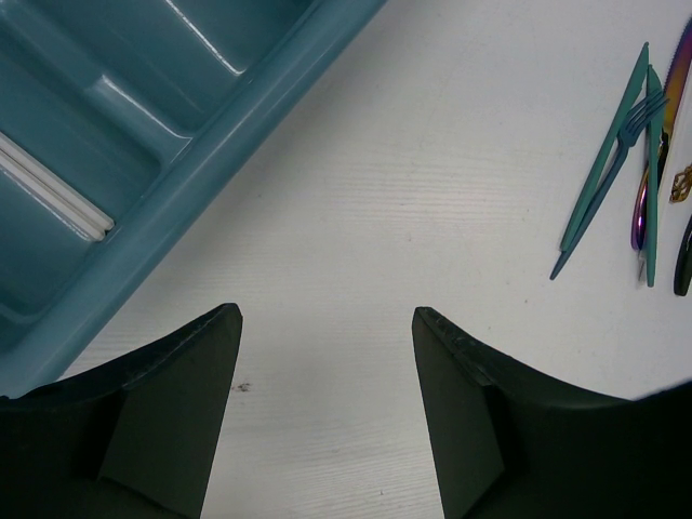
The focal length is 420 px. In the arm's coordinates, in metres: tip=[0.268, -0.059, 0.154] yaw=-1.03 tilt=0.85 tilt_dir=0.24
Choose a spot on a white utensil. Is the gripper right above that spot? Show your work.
White utensil: at (54, 196)
Going straight down, the gripper lands at: (268, 274)
Error right in the image ≈ -0.119 m
Error up in the image ≈ 0.048 m
Image right, in the arm's axes = (cos(yaw), sin(yaw)) = (cos(-1.03), sin(-1.03)) = (0.515, -0.857)
Image up, in the arm's axes = (-sin(yaw), cos(yaw)) = (0.857, 0.515)
Move = error right * image right + error up * image up = -0.119 * (0.515, -0.857) + 0.048 * (0.857, 0.515) = (-0.020, 0.127) m
New position = tip + move = (0.268, -0.059) + (-0.020, 0.127) = (0.248, 0.068) m
Length of the move = sqrt((-0.020)^2 + 0.127^2) = 0.129 m
Lined up (within 0.02 m)? 0.129 >= 0.02, so no
